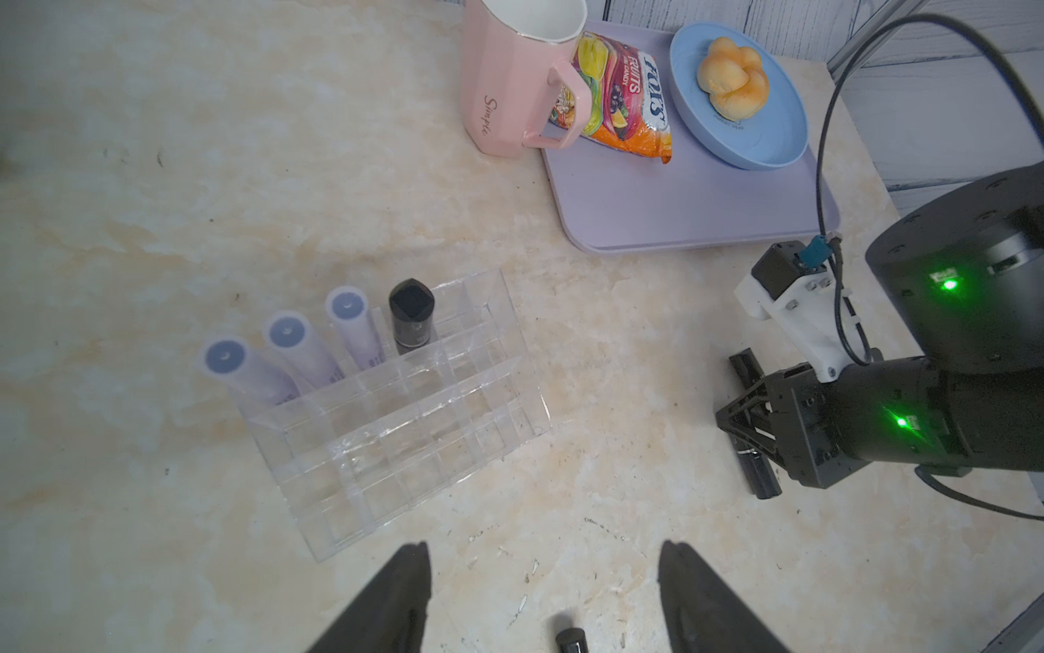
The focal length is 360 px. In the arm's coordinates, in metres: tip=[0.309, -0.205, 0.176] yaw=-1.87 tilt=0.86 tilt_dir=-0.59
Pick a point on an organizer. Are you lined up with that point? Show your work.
Organizer: pixel (362, 485)
Going straight down, the gripper lands at: (455, 513)
Offset right in the image ≈ -0.058 m
Offset up in the image ≈ 0.017 m
Image right, in the arm's axes = (cos(yaw), sin(yaw)) = (cos(-1.87), sin(-1.87)) = (-0.295, -0.956)
Image up, in the arm's axes = (-sin(yaw), cos(yaw)) = (0.956, -0.295)
Move = offset right × image right + offset up × image up = -0.058 × (-0.295, -0.956) + 0.017 × (0.956, -0.295) = (0.033, 0.050) m
Goal = tip + move = (0.309, -0.205) + (0.033, 0.050) = (0.342, -0.155) m
Distance to move = √(0.033² + 0.050²) = 0.060 m
Lined up (within 0.02 m)? 0.060 ≥ 0.02, so no
